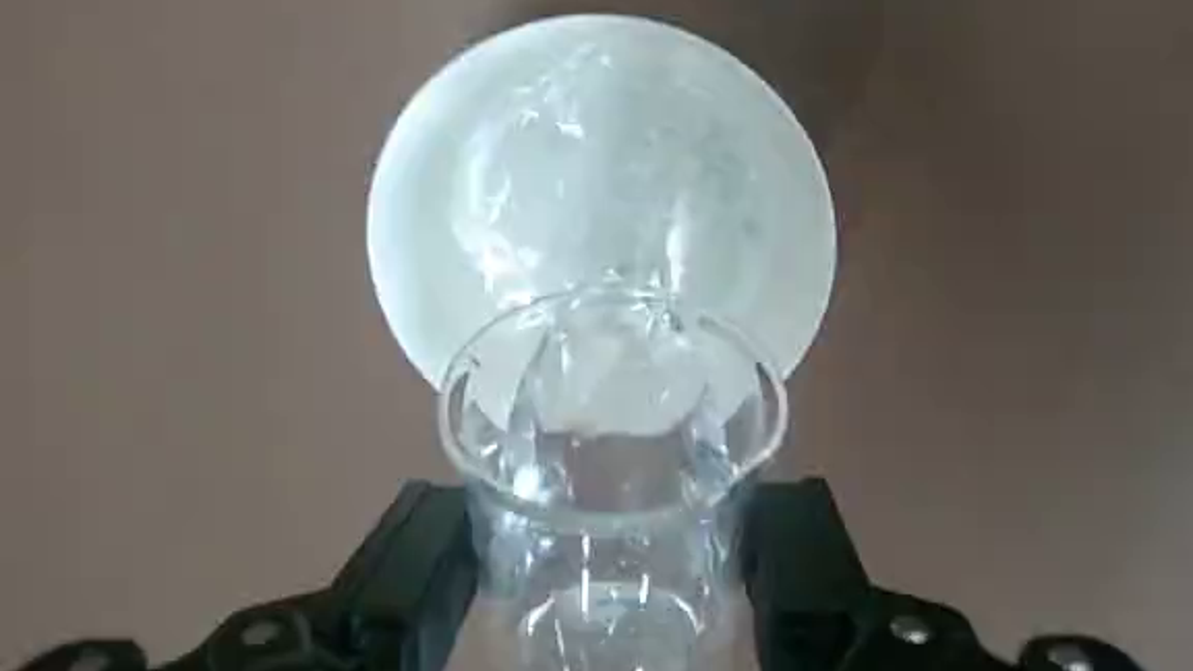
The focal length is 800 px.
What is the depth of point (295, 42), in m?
0.23
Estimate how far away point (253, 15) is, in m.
0.23
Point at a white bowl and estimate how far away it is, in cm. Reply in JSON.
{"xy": [587, 148], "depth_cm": 22.9}
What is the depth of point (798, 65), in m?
0.23
